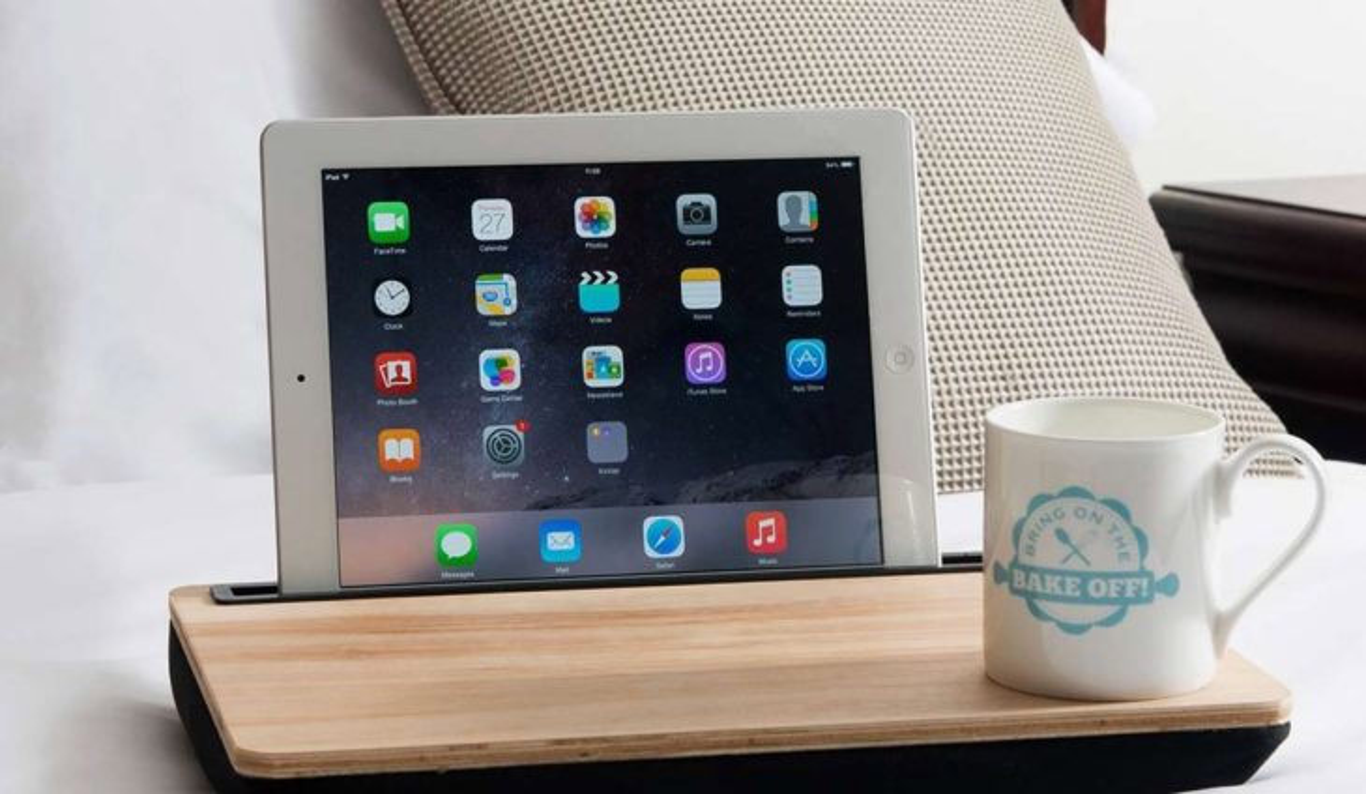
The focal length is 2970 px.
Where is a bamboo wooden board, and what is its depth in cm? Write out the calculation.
Location: (635, 678)
Edge pixels: (201, 678), (1271, 678)
Size in the image = 1271 - 201 = 1070 px
True size ~ 34.9 cm
Depth = focal length * true size / size in the image = 2970 * 34.9 / 1070 = 96.9 cm
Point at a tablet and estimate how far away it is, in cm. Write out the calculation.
Location: (594, 347)
Edge pixels: (274, 352), (925, 347)
Size in the image = sqrt((925 - 274)**2 + (352 - 347)**2) = 651 px
True size ~ 24.0 cm
Depth = focal length * true size / size in the image = 2970 * 24.0 / 651 = 109.5 cm
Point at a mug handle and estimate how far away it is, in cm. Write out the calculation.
Location: (1299, 540)
Edge pixels: (1220, 654), (1288, 437)
Size in the image = sqrt((1288 - 1220)**2 + (654 - 437)**2) = 227 px
True size ~ 7.3 cm
Depth = focal length * true size / size in the image = 2970 * 7.3 / 227 = 95.5 cm
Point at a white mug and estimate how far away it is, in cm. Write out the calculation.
Location: (1114, 544)
Edge pixels: (1061, 693), (1166, 405)
Size in the image = sqrt((1166 - 1061)**2 + (693 - 405)**2) = 307 px
True size ~ 9.7 cm
Depth = focal length * true size / size in the image = 2970 * 9.7 / 307 = 93.8 cm
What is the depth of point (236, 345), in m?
1.401
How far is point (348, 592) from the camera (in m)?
1.066
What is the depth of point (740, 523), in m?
1.093
